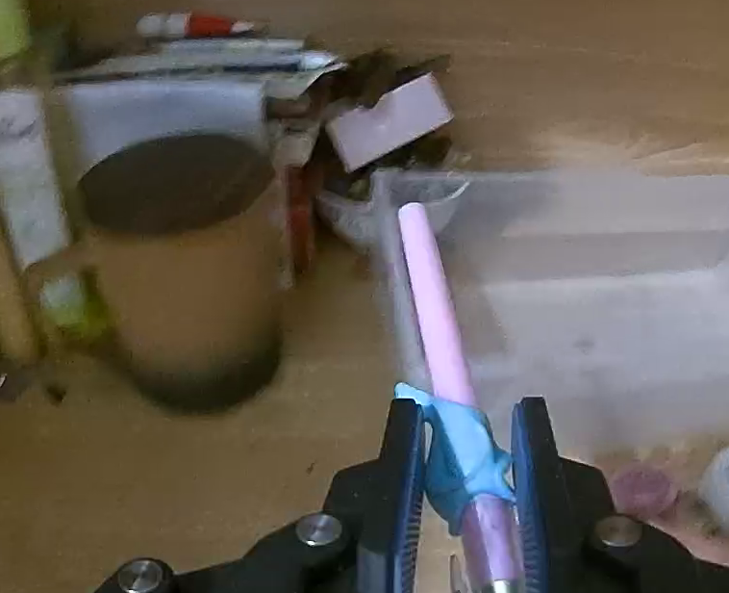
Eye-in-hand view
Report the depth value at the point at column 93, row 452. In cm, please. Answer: 26.9 cm
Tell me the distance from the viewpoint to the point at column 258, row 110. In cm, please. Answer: 27.3 cm
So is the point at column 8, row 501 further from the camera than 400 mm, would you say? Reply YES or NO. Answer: NO
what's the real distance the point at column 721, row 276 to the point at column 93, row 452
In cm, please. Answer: 42.0 cm
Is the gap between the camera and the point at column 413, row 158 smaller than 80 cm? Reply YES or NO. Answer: YES
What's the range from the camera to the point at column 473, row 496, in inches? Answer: 4.2 in
